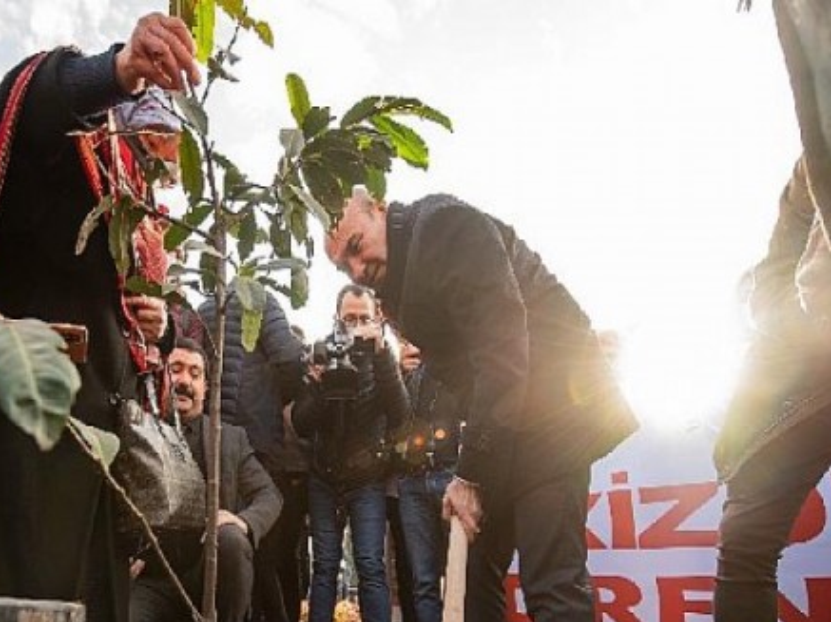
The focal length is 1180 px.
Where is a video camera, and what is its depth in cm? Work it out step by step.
Location: (341, 362)
Opposite edges: (337, 398), (341, 322)
Apparent size = sqrt((341 - 337)^2 + (398 - 322)^2) = 76 px
True size: about 25.2 cm
Distance from the camera = focal length * true size / apparent size = 1180 * 25.2 / 76 = 391.3 cm
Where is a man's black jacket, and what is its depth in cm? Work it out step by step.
Location: (501, 345)
Opposite edges: (413, 204), (577, 466)
Apparent size = sqrt((577 - 413)^2 + (466 - 204)^2) = 309 px
True size: about 65.5 cm
Distance from the camera = focal length * true size / apparent size = 1180 * 65.5 / 309 = 250.1 cm
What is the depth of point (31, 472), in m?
1.682
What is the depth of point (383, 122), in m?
1.757
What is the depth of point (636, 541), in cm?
351.4
